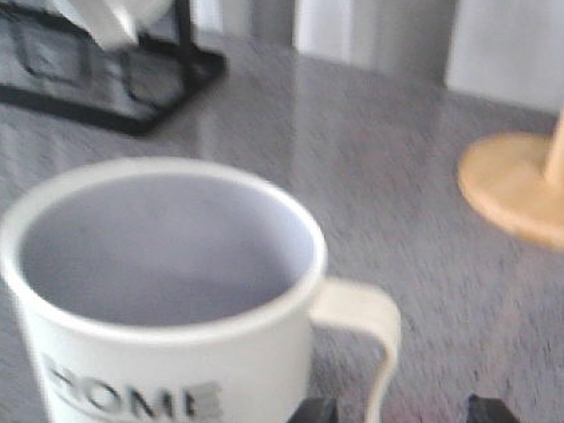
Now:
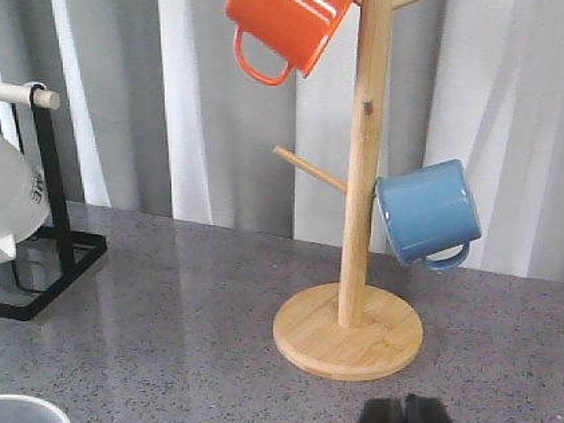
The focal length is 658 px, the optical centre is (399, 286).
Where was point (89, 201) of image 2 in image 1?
[197, 21]
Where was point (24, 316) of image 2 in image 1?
[140, 130]
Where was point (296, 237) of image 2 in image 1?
[452, 87]
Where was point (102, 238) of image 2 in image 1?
[223, 60]
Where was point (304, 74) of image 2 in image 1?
out of view
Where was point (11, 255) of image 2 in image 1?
[130, 35]
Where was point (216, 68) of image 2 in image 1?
out of view
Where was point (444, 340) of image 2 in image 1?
out of view
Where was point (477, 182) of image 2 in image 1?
out of view
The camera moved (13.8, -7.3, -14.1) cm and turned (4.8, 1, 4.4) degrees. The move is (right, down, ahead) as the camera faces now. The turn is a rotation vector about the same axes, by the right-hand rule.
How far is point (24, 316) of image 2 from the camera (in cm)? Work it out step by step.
In image 1: (140, 130)
Lens distortion: small
Without the rotation = (140, 130) rotated by (-4.8, -1, -4.4) degrees = (122, 207)
Disparity in y = 207 − 316 = -109 px
Pixels from centre = 207 − 286 = -79 px
Depth = (focal length × move down − pixels from centre × move ahead) ÷ disparity = (658 × (-7.3) − (-79) × (-14.1)) ÷ (-109) = (-4803.4 − 1113.9) ÷ (-109) = -5917.3 ÷ (-109) = 54.3 cm
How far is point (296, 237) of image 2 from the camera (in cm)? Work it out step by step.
In image 1: (452, 87)
Lens distortion: small
Without the rotation = (452, 87) rotated by (-4.8, -1, -4.4) degrees = (426, 143)
Disparity in x = 426 − 296 = 130 px
Pixels from centre = 426 − 399 = 27 px
Depth = (focal length × move right − pixels from centre × move ahead) ÷ disparity = (658 × 13.8 − 27 × (-14.1)) ÷ 130 = (9080.4 − (-380.7)) ÷ 130 = 9461.1 ÷ 130 = 72.8 cm
